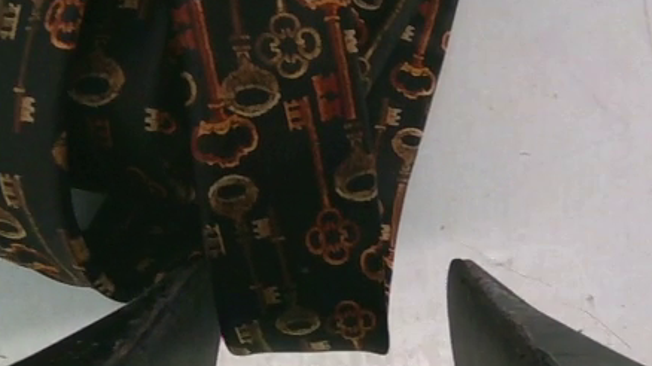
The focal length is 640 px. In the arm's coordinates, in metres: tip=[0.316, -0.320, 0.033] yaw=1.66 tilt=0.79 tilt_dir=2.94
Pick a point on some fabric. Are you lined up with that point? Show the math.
Fabric: pixel (148, 15)
Spot straight below the gripper: (328, 275)
Error right in the picture ≈ -0.038 m
Error up in the picture ≈ 0.055 m
Picture right, in the arm's axes = (cos(yaw), sin(yaw)) = (cos(1.66), sin(1.66)) = (-0.089, 0.996)
Picture up, in the arm's axes = (-sin(yaw), cos(yaw)) = (-0.996, -0.089)
Move = error right · picture right + error up · picture up = -0.038 · (-0.089, 0.996) + 0.055 · (-0.996, -0.089) = (-0.051, -0.043) m
Target = tip + move = (0.316, -0.320) + (-0.051, -0.043) = (0.265, -0.363) m
Distance to move = √((-0.051)² + (-0.043)²) = 0.067 m
Lined up (within 0.02 m)? 0.067 ≥ 0.02, so no
